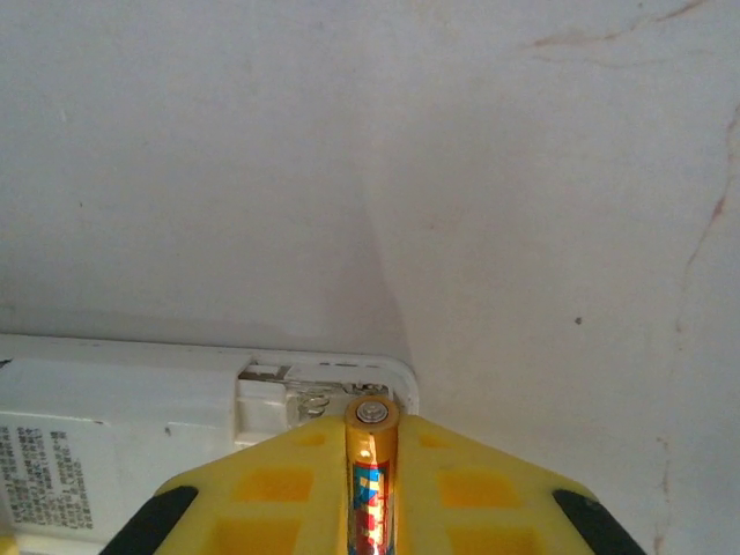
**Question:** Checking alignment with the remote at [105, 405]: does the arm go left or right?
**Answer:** left

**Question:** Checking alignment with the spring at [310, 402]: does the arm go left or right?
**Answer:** left

